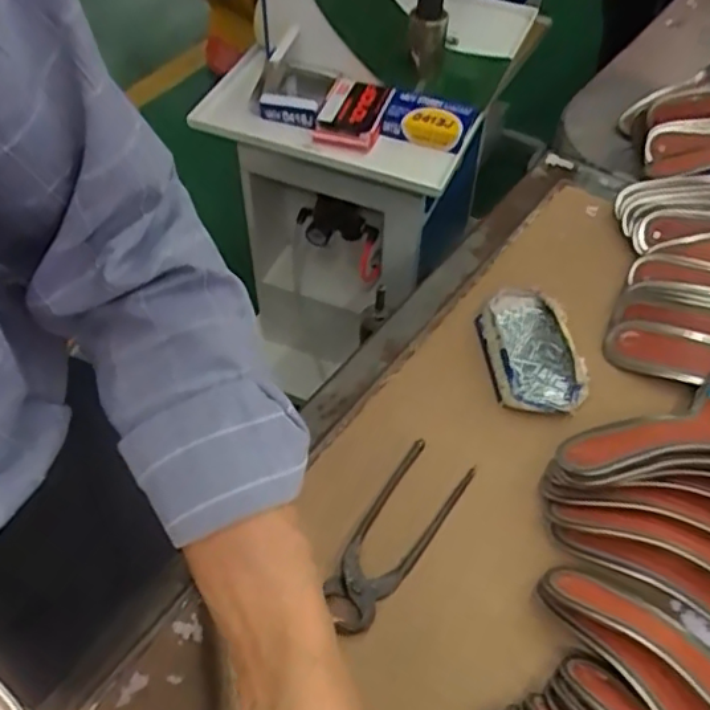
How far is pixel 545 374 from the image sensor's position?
2.161ft

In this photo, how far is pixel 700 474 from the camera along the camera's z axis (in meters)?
0.560

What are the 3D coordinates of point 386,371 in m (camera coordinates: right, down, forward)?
(0.028, 0.015, 0.660)

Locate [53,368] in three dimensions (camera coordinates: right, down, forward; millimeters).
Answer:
(-161, 7, 398)

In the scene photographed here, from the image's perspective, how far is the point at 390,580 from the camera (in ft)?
1.814

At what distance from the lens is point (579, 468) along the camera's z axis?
566 millimetres

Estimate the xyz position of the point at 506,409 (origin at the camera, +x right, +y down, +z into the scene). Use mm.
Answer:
(131, 48, 645)

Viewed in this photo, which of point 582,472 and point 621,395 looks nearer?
point 582,472

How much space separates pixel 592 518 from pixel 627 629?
0.086 m

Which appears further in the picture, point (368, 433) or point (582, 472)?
point (368, 433)

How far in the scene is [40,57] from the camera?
29.6 centimetres

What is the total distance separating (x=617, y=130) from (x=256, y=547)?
71.1 centimetres

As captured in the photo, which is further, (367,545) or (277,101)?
(277,101)

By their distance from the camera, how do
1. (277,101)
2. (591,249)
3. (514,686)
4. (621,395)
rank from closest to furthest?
(514,686), (621,395), (591,249), (277,101)

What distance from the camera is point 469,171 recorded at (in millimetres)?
1267

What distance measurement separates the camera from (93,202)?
314 mm

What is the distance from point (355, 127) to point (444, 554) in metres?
0.639

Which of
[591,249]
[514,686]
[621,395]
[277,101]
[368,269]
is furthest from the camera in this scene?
[368,269]

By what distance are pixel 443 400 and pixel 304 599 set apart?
1.212 ft

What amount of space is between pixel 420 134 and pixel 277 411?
2.412ft

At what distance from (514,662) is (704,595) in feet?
0.466

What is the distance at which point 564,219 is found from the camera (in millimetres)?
788

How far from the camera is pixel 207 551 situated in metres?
0.325
